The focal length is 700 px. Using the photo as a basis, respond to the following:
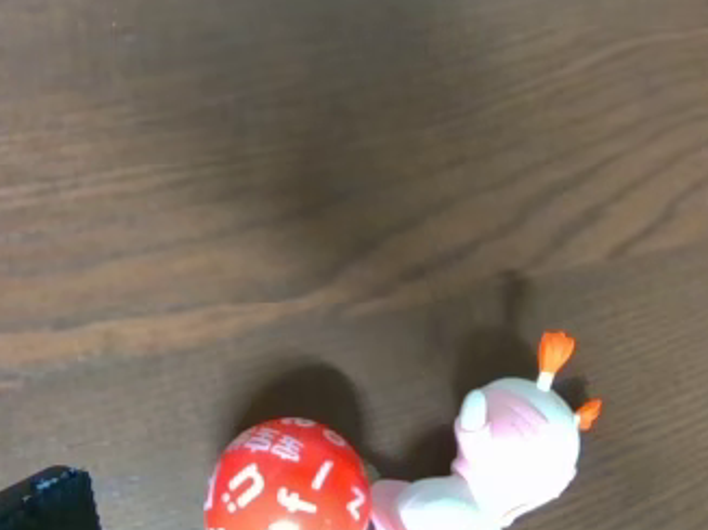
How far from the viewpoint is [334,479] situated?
257mm

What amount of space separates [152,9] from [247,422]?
0.205m

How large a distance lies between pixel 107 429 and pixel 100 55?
0.174 meters

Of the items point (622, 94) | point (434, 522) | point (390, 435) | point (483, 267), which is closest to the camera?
point (434, 522)

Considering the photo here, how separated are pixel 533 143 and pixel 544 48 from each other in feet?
0.190

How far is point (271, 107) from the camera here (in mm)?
351

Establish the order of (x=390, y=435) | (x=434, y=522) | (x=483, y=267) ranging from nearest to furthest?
1. (x=434, y=522)
2. (x=390, y=435)
3. (x=483, y=267)

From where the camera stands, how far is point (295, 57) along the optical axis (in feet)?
1.177

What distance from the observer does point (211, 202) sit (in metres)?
0.336

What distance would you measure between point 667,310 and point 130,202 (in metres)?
0.272

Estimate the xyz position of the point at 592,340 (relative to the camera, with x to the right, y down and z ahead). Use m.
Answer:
(0.121, 0.038, 0.346)

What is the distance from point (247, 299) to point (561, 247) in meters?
0.160

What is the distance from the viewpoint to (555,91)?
375 millimetres

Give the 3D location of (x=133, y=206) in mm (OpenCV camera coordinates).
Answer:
(-100, -27, 331)

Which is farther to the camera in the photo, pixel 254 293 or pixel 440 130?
pixel 440 130

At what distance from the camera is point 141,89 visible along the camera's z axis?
13.54 inches

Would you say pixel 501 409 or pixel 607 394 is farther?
pixel 607 394

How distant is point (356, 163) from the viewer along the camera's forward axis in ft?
1.148

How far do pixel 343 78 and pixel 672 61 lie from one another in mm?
192

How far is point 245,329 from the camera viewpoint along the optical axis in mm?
325

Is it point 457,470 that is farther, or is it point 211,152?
point 211,152

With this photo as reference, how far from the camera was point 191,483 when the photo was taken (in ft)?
1.007

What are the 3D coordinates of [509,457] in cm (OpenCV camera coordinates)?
(6.3, 7.8, 27.8)
